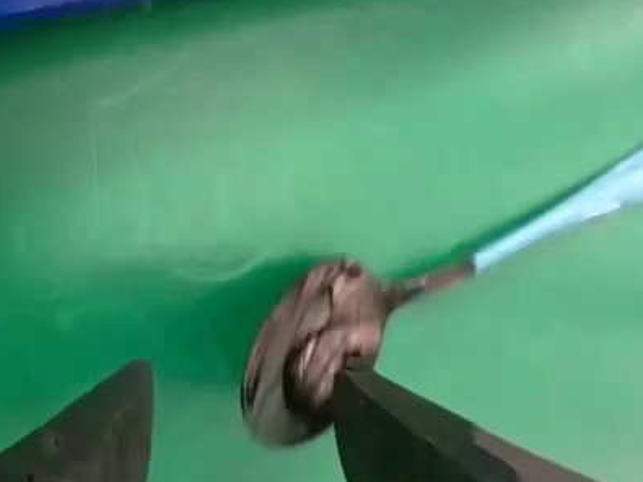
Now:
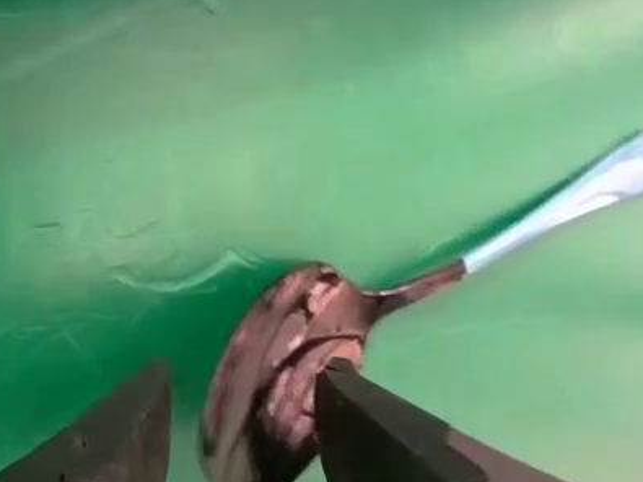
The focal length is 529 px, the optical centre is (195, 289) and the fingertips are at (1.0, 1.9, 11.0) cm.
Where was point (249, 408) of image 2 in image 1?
[282, 368]
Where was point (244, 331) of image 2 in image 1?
[278, 310]
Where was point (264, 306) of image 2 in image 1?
[294, 291]
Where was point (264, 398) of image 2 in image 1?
[295, 360]
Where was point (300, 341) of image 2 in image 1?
[324, 322]
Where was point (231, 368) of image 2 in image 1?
[267, 339]
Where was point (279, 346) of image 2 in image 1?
[307, 323]
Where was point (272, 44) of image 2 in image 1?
[306, 75]
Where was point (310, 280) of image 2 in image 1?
[332, 274]
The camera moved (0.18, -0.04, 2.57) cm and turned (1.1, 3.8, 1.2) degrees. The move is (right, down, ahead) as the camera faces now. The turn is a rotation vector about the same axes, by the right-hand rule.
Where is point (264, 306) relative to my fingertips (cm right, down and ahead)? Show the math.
Same point in image 1: (294, 291)
Lens distortion: small
With the camera's turn undone = (294, 291) rotated by (-1.1, -3.8, -1.2) degrees = (258, 299)
Disparity in y = 299 - 306 = -7 px, too small to triangulate
Depth by eye ≈ 11.1 cm
Right of the camera = (x - centre x) × depth / focal length = (264 - 195) × 11.1 / 529 = 1.4 cm
Down from the camera = (y - centre y) × depth / focal length = (306 - 289) × 11.1 / 529 = 0.4 cm
From the fingertips = (right, down, depth) - fingertips = (1.4, 0.4, 11.1) - (1.0, 1.9, 11.0) = (0.4, -1.5, 0.1) cm
Between the fingers? maybe
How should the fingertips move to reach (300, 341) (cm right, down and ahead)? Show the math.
Same point in image 1: (324, 322)
Lens distortion: small
With the camera's turn undone = (324, 322) rotated by (-1.1, -3.8, -1.2) degrees = (288, 329)
Disparity in x = 288 - 300 = -12 px
Pixels from centre = 288 - 195 = 93 px
Depth = (focal length × move right - pixels from centre × move ahead) / disparity = (529 × 0.18 - 93 × 2.57) / (-12) = (95.22 - 239.01) / (-12) = -143.79 / (-12) = 12.0 cm
Right of the camera = (x - centre x) × depth / focal length = (300 - 195) × 12.0 / 529 = 2.4 cm
Down from the camera = (y - centre y) × depth / focal length = (341 - 289) × 12.0 / 529 = 1.2 cm
From the fingertips = (right, down, depth) - fingertips = (2.4, 1.2, 12.0) - (1.0, 1.9, 11.0) = (1.4, -0.7, 1.0) cm
Between the fingers? maybe
